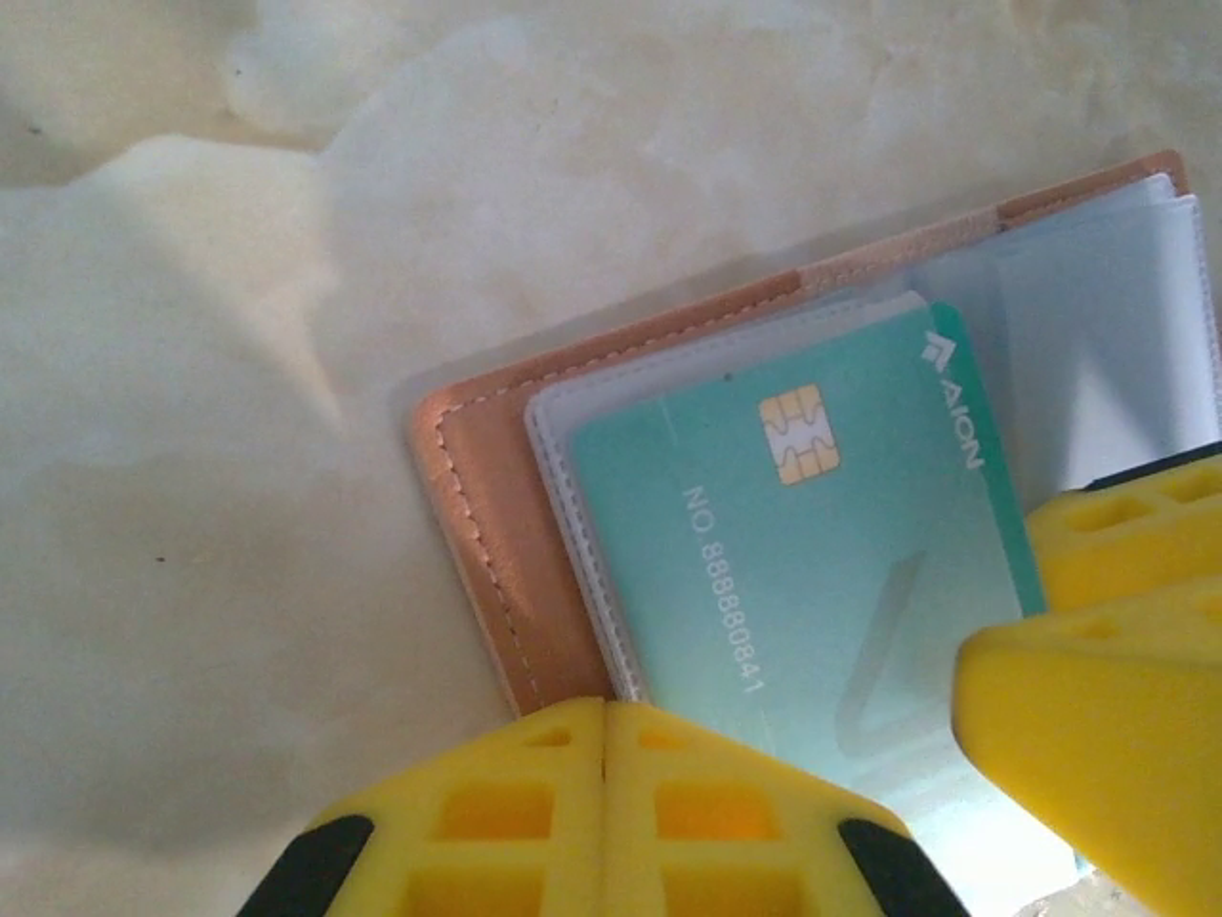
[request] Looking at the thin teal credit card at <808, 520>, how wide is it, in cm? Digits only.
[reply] 5.4
